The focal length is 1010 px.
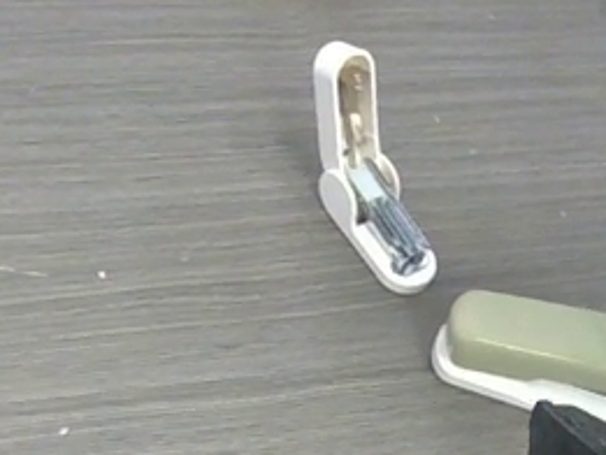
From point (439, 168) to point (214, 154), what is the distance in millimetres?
110

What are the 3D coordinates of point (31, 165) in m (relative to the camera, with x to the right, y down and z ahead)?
(-0.122, -0.027, 0.446)

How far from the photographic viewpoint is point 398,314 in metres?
0.442

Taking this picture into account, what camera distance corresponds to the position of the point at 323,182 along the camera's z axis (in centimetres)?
45.8

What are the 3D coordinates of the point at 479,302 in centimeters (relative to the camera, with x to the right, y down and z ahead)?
(7.1, 3.1, 40.9)

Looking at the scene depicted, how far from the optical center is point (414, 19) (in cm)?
54.8

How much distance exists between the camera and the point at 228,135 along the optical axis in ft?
1.568

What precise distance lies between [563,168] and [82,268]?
0.244 m

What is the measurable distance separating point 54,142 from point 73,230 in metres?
0.048

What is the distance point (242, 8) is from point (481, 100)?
0.132 m

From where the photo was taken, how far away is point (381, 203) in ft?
1.486

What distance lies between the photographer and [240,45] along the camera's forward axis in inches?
20.18

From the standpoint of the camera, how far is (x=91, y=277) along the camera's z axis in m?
0.420

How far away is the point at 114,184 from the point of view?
450 millimetres

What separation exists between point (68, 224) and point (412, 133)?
176 mm

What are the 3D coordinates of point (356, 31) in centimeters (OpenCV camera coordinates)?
(2.7, -10.2, 53.5)

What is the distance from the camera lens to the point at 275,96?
497mm
